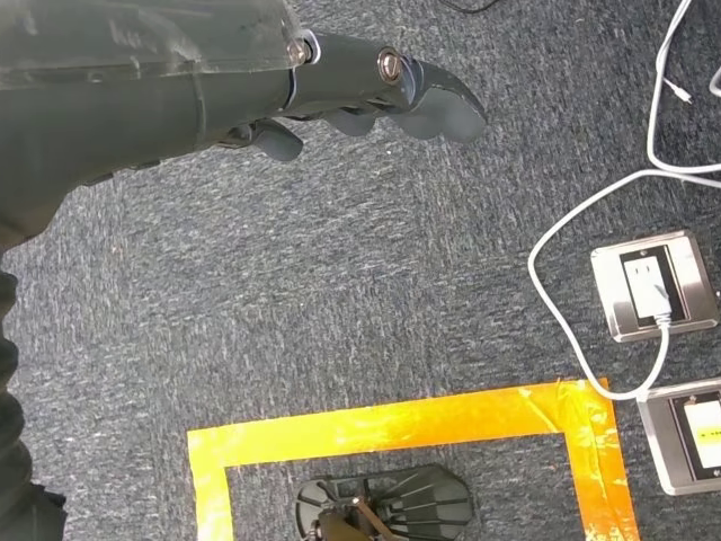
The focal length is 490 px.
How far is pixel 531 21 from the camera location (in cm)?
63.6

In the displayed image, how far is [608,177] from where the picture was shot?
589 mm

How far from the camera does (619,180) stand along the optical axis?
585mm

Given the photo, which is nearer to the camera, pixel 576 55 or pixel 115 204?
pixel 576 55

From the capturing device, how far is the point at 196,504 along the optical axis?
2.412 ft

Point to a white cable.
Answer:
(597, 196)

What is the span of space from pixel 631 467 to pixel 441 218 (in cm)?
37.1

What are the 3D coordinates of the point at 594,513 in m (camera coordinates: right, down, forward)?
(0.271, 0.281, 0.559)

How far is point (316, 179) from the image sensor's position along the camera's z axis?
71.6 cm

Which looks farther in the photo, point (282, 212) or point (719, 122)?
point (282, 212)

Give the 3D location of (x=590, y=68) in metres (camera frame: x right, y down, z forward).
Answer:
(0.292, -0.256, 0.607)

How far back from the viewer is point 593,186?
0.593 metres

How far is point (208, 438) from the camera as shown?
737 mm

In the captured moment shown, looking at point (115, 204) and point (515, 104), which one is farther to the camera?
point (115, 204)

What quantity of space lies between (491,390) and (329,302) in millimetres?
247

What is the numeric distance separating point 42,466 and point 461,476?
72.0 cm

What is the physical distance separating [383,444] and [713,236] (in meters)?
0.473

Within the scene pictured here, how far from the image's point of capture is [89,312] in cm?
83.1
